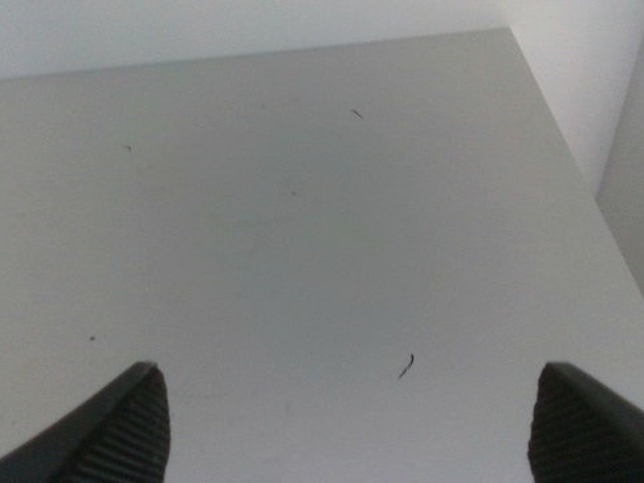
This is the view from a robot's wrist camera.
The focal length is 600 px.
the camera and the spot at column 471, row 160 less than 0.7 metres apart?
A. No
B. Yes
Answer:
B
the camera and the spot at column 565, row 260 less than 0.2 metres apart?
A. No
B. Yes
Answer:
A
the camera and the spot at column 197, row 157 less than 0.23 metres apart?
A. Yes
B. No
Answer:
B
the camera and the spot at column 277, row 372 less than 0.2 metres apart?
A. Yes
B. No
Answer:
B
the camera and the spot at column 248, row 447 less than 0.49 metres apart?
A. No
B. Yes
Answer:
B
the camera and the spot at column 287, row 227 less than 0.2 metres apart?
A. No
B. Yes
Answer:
A
